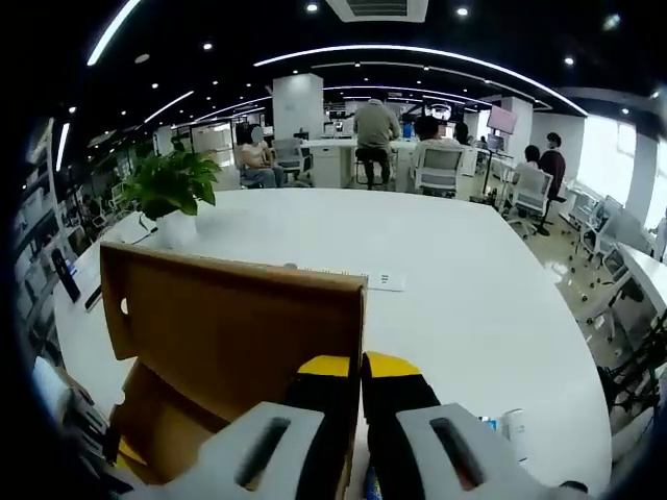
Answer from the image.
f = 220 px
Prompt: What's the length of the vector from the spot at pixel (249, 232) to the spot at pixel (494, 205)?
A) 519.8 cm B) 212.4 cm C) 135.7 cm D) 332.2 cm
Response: D

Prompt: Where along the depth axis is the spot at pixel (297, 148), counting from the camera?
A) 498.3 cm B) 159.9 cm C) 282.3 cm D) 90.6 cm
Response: C

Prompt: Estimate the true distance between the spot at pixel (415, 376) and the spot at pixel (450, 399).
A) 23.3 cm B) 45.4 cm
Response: A

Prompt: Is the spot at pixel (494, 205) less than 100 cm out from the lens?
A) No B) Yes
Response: A

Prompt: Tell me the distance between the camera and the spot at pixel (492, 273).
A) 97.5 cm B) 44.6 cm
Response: B

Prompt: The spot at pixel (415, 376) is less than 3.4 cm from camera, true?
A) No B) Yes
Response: A

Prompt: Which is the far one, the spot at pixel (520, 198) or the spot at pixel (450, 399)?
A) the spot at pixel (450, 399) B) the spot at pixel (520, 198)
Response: B

